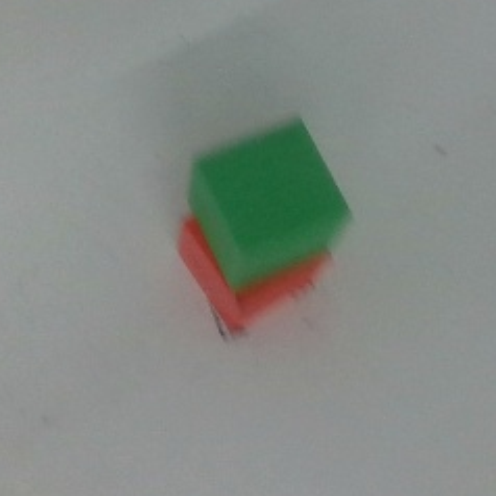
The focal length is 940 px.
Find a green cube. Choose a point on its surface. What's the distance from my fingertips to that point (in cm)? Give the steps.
Where the fingertips would meet: pixel (273, 441), depth ≈ 11.9 cm
Green cube: pixel (267, 199), depth ≈ 36.8 cm
Forward = object depth - fingertip depth = 36.8 - 11.9 = 24.9 cm
Right of the fingertips ≈ 0.6 cm
Down from the fingertips ≈ -3.5 cm
Total distance = √(forward² + right² + down²) = √(24.9² + 0.6² + (-3.5)²) = 25.2 cm
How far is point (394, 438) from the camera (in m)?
0.46
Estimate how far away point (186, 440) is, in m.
0.45
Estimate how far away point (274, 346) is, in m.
0.47
